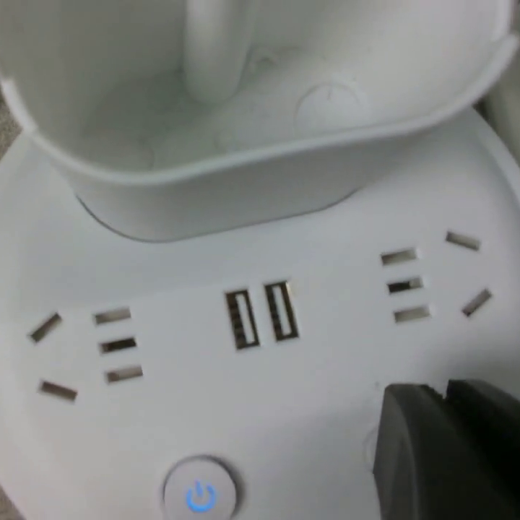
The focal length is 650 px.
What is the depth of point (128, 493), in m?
0.143
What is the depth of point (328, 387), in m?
0.147
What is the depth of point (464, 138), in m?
0.156
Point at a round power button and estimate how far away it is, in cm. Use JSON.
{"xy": [199, 490], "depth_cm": 14.0}
